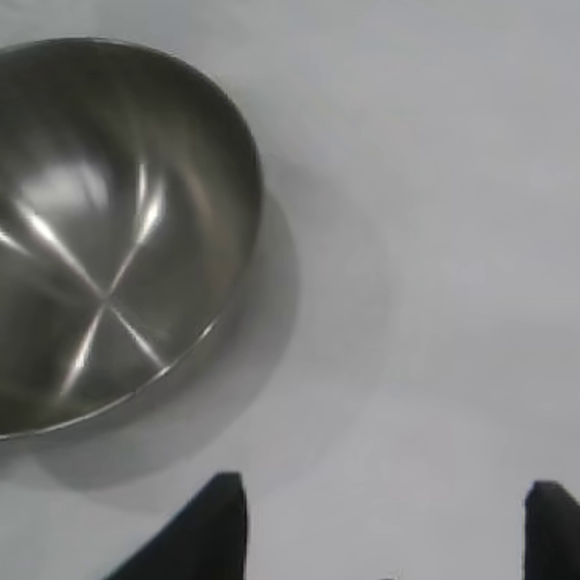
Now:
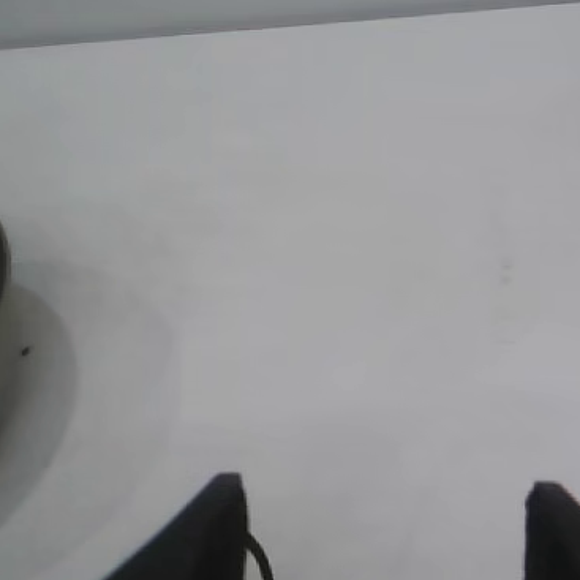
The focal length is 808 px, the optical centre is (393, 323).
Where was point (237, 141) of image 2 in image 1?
[505, 61]
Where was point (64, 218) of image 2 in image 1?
[309, 115]
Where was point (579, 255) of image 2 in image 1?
out of view
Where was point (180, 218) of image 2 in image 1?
[424, 149]
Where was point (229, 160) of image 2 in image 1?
[491, 85]
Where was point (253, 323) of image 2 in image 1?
[470, 303]
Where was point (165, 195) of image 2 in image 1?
[414, 113]
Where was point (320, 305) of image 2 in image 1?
[543, 304]
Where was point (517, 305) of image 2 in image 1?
out of view
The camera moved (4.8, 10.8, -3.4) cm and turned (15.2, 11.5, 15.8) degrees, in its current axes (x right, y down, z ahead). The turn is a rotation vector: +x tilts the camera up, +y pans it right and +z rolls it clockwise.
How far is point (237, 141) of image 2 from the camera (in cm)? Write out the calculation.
Same point in image 1: (505, 61)
Lens distortion: small
With the camera's turn undone = (505, 61) rotated by (-15.2, -11.5, -15.8) degrees = (299, 285)
Disparity in y = 285 - 141 = 144 px
Pixels from centre = 285 - 323 = -38 px
Depth = (focal length × move down - pixels from centre × move ahead) / disparity = (808 × 10.8 - (-38) × (-3.4)) / 144 = (8726.4 - 129.2) / 144 = 8597.2 / 144 = 59.7 cm
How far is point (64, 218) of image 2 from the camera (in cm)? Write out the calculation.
Same point in image 1: (309, 115)
Lens distortion: small
With the camera's turn undone = (309, 115) rotated by (-15.2, -11.5, -15.8) degrees = (119, 381)
Disparity in y = 381 - 218 = 163 px
Pixels from centre = 381 - 323 = 58 px
Depth = (focal length × move down - pixels from centre × move ahead) / disparity = (808 × 10.8 - 58 × (-3.4)) / 163 = (8726.4 - (-197.2)) / 163 = 8923.6 / 163 = 54.7 cm
